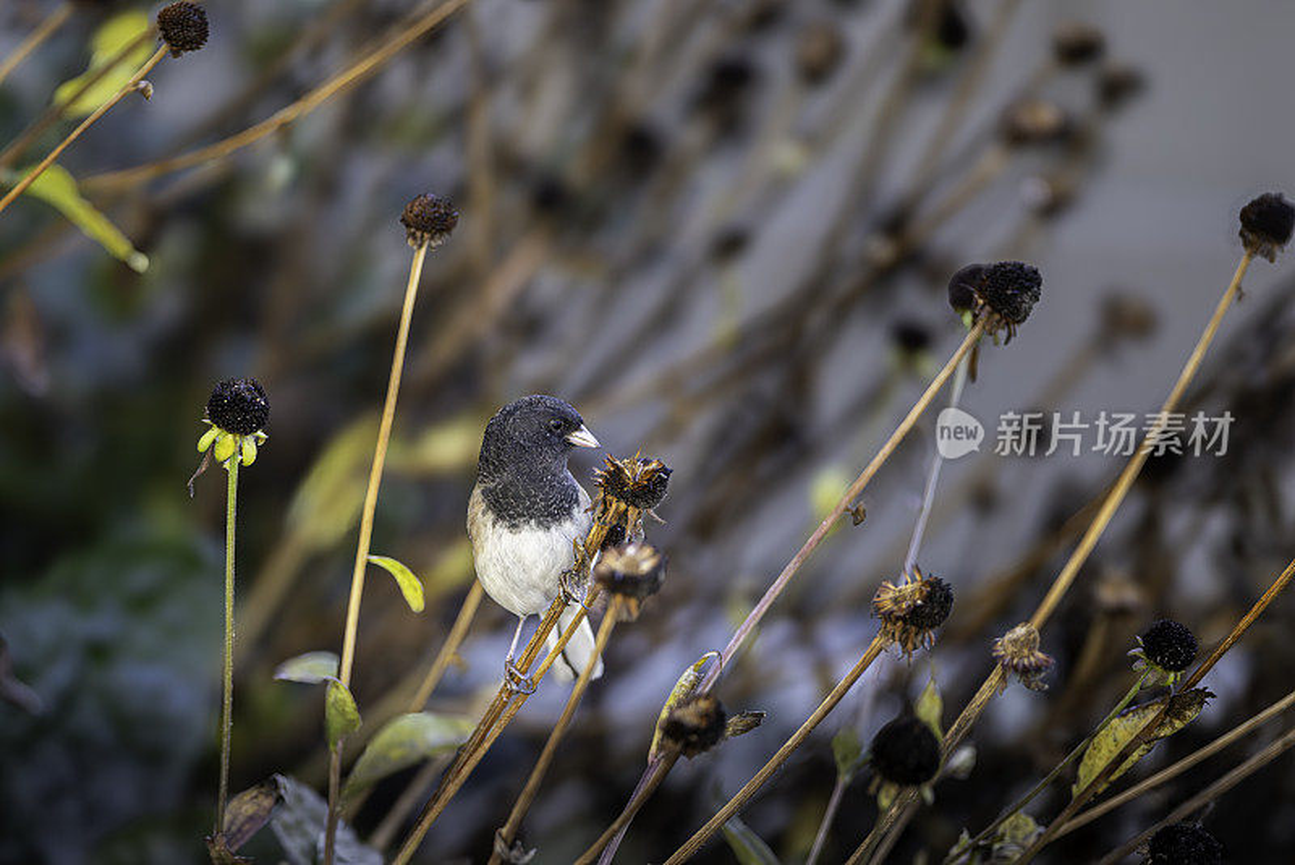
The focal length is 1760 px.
[request] Exceeds 8 cm in width: the bird? Write 1 for yes and 0 for no.
[reply] 0
[request] What's the actual width across the dried seed head at (x=912, y=611) in centimeters?
[reply] 3.2 cm.
[request] How far should the jaws open to grab the yellow-green leaf at (x=1130, y=729) in centimeters?
[reply] 2.2 cm.
[request] Need the yellow-green leaf at (x=1130, y=729)'s length. In centimeters, please.
[reply] 7.7 cm.
[request] how far away is the thin plant stem at (x=229, y=642) from the camera in this shot
In centimeters, please.
[reply] 78.2 cm.
